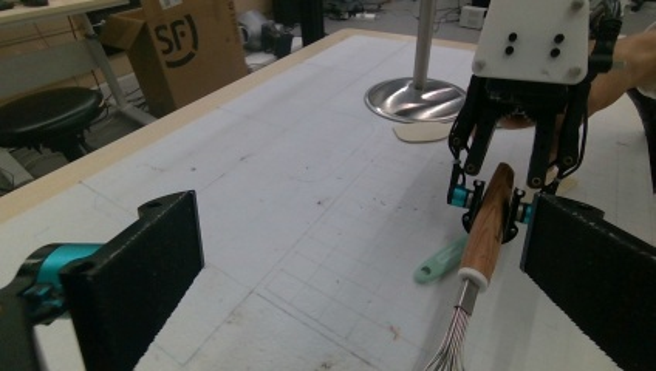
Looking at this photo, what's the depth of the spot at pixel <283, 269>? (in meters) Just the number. 0.261
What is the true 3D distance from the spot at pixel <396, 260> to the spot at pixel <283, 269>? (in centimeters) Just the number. 8.9
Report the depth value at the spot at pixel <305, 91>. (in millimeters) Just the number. 513
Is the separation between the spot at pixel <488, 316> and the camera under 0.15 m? No.
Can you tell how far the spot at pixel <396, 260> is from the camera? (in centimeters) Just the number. 26.3
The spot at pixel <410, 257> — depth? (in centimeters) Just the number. 26.5
